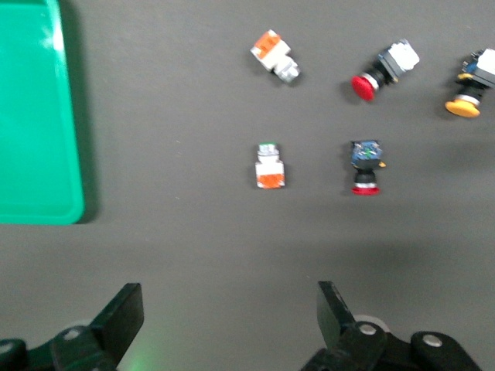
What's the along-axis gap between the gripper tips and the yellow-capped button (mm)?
238 mm forward.

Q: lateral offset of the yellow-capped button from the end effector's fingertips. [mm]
Probably 291 mm right.

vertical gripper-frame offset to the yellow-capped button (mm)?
Shift 147 mm up to line up.

